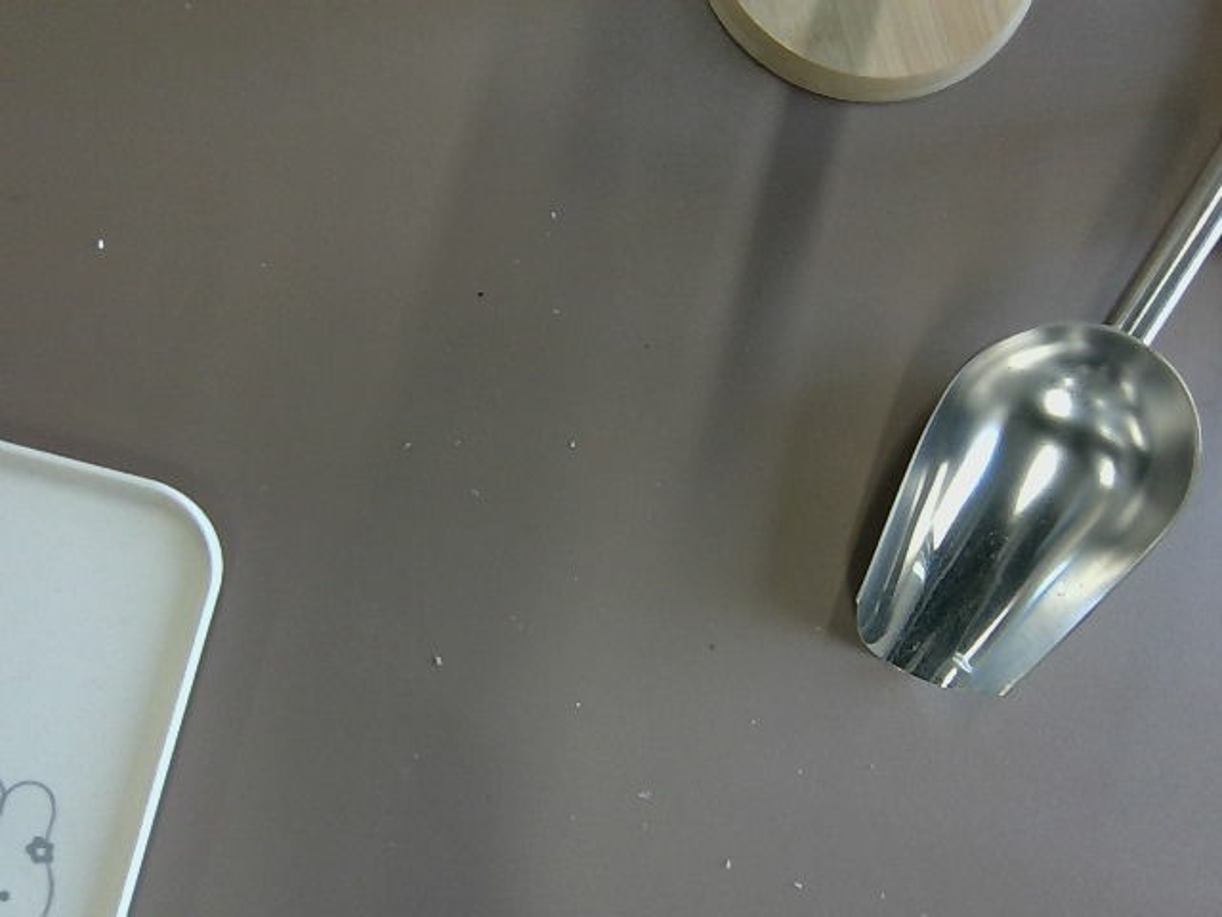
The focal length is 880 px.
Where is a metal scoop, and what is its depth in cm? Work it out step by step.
Location: (1054, 463)
Edge pixels: (993, 346), (1171, 519)
Size in pixels = √((1171 - 993)² + (519 - 346)²) = 248 px
Actual size ≈ 9.0 cm
Distance = focal length × actual size / size in pixels = 880 × 9.0 / 248 = 31.9 cm
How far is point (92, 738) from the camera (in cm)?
33.4
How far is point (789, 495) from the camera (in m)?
0.355
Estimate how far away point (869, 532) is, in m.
0.356
